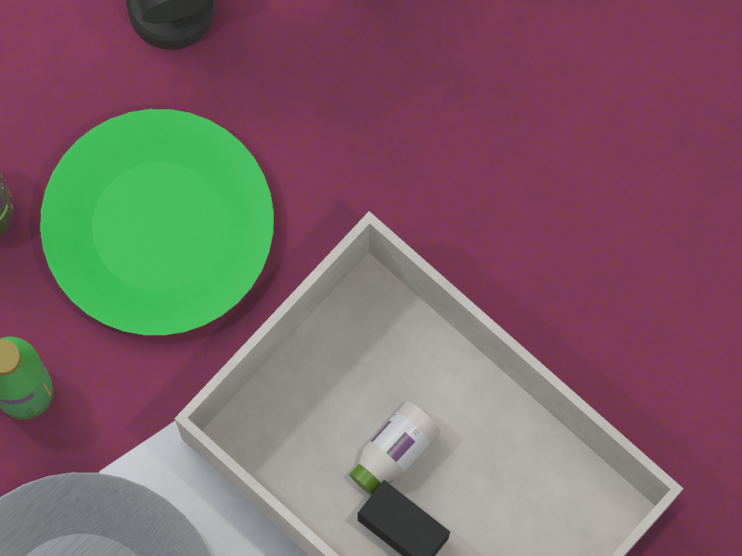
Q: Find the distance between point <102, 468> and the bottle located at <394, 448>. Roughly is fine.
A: ~0.3 meters
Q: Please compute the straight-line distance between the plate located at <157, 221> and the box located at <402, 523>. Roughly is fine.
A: I'd say 0.4 meters.
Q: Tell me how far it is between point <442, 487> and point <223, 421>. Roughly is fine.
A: About 0.2 meters apart.
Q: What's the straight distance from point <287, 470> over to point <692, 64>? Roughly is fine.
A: Estimated: 0.6 meters.
